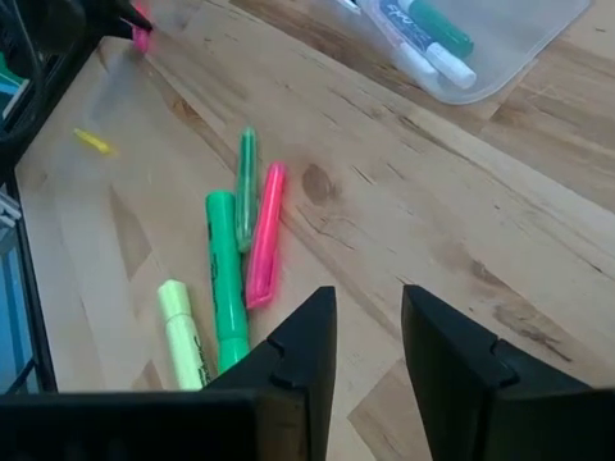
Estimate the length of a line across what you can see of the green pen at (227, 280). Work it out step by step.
Real size ~ 1.7 cm
Edge pixels: (211, 282), (242, 280)
Size in pixels = sqrt((242 - 211)**2 + (282 - 280)**2) = 31 px
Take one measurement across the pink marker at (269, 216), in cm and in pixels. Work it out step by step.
Real size ~ 8.6 cm
Edge pixels: (258, 306), (276, 161)
Size in pixels = sqrt((276 - 258)**2 + (306 - 161)**2) = 146 px
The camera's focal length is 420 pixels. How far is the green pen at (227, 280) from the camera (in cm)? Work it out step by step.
Depth = focal length * real size / size in pixels = 420 * 1.7 / 31 = 23.0 cm
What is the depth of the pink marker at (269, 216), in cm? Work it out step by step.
Depth = focal length * real size / size in pixels = 420 * 8.6 / 146 = 24.7 cm
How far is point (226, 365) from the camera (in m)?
0.207
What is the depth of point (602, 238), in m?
0.148
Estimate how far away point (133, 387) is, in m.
0.264
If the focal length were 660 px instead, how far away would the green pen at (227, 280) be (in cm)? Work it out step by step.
Depth = focal length * real size / size in pixels = 660 * 1.7 / 31 = 36.2 cm
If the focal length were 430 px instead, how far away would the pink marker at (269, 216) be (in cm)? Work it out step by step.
Depth = focal length * real size / size in pixels = 430 * 8.6 / 146 = 25.3 cm
